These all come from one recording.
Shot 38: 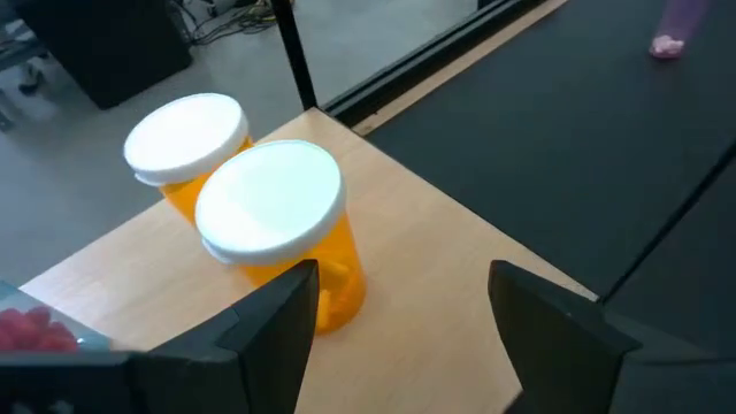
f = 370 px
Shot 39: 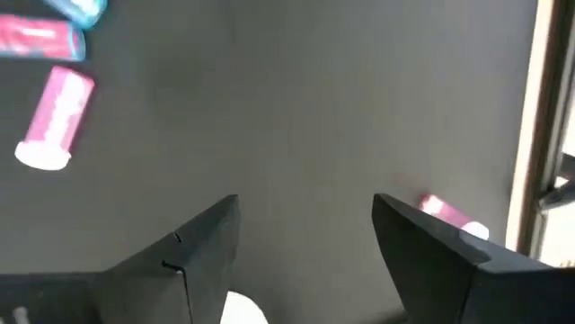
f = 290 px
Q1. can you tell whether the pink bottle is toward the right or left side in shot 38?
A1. right

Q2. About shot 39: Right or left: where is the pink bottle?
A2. left

